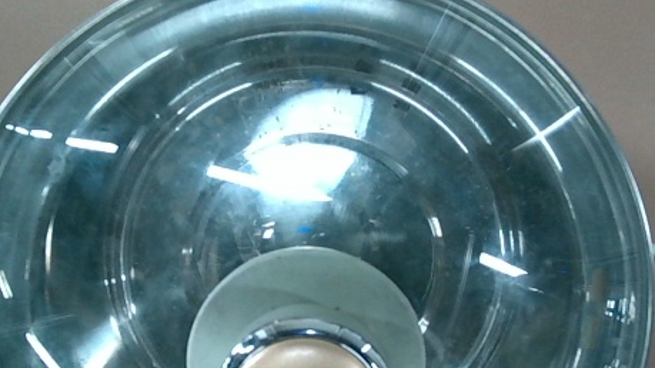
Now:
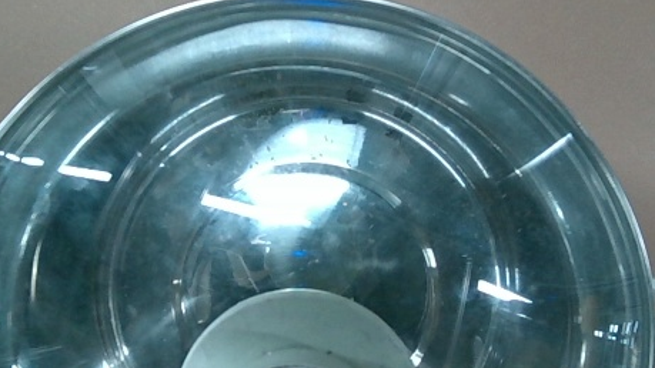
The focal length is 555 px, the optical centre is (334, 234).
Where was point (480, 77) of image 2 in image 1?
[488, 44]
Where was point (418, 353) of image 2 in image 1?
[424, 321]
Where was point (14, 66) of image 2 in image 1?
[24, 36]
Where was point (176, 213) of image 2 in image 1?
[188, 179]
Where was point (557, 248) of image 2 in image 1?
[563, 215]
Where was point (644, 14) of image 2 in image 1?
out of view
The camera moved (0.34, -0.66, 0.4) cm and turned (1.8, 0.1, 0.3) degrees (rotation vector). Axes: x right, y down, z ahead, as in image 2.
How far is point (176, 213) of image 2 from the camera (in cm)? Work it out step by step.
Same point in image 1: (188, 179)
Lens distortion: small
With the camera's turn undone = (188, 179) rotated by (-1.8, -0.1, -0.3) degrees = (187, 197)
Shift in y = 197 - 213 = -16 px
Pixels from centre = 197 - 234 = -37 px
Depth = (focal length * move down - pixels from centre * move ahead) / shift = (555 * (-0.66) - (-37) * 0.4) / (-16) = (-366.3 - (-14.8)) / (-16) = -351.5 / (-16) = 22.0 cm
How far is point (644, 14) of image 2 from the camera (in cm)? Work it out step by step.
Same point in image 1: out of view, so can't triangulate
Depth by eye ~ 30.4 cm
